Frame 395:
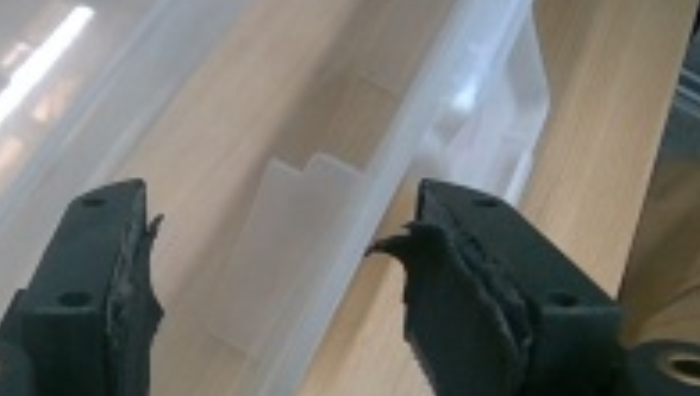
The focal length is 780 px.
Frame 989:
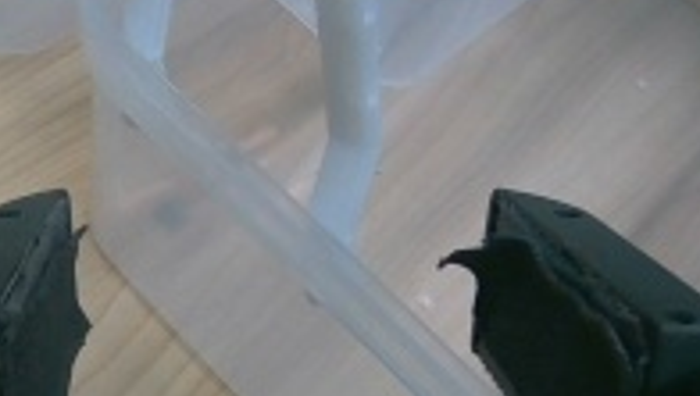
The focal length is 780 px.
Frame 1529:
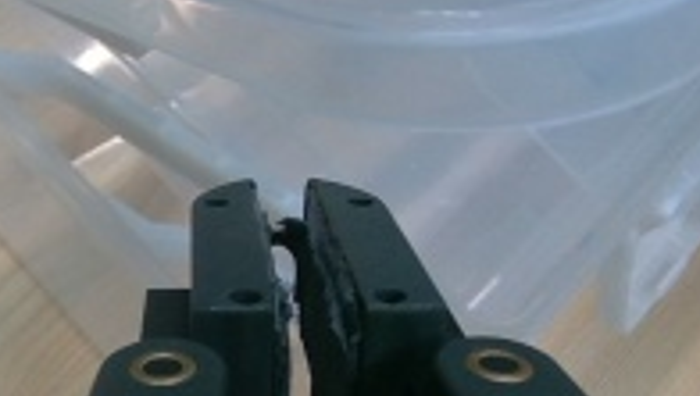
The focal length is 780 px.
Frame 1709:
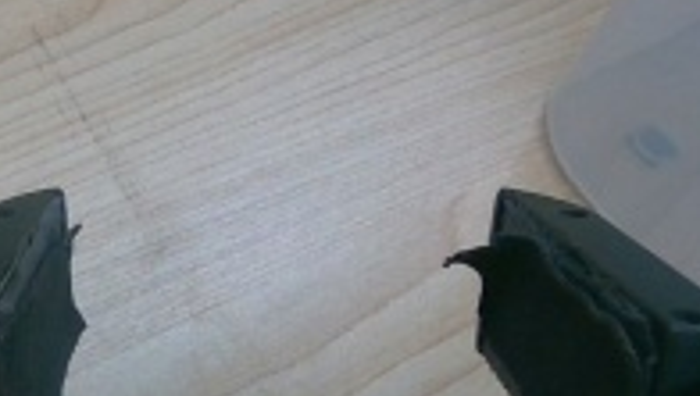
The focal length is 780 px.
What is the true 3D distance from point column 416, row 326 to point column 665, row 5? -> Estimated: 81mm.
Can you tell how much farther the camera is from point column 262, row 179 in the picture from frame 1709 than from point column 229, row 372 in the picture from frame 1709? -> Point column 262, row 179 in the picture from frame 1709 is farther by 27mm.
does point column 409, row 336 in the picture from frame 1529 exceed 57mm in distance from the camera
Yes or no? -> Yes
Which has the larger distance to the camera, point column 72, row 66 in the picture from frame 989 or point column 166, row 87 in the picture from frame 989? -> Point column 72, row 66 in the picture from frame 989 is the more distant one.
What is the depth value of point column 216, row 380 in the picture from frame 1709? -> Around 158mm.
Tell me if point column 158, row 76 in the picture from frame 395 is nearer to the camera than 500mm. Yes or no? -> Yes
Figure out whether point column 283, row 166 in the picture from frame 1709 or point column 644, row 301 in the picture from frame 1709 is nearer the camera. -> It looks like point column 644, row 301 in the picture from frame 1709 is nearer.
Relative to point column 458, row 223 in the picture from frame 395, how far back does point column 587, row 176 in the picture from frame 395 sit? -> About 204mm further away.
